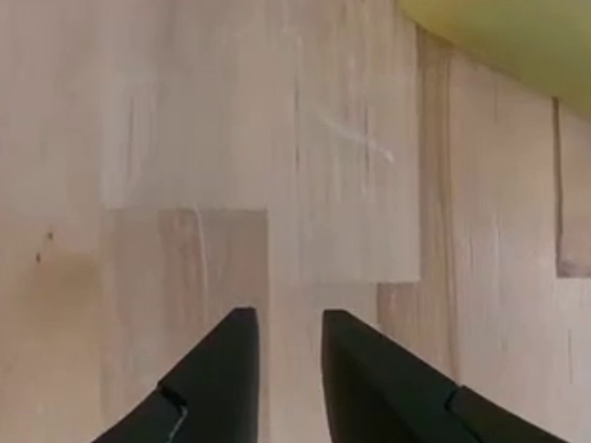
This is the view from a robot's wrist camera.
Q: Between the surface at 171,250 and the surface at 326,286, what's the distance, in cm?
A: 4.3
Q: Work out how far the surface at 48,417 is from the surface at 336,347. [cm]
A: 8.5
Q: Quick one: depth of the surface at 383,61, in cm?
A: 17.6
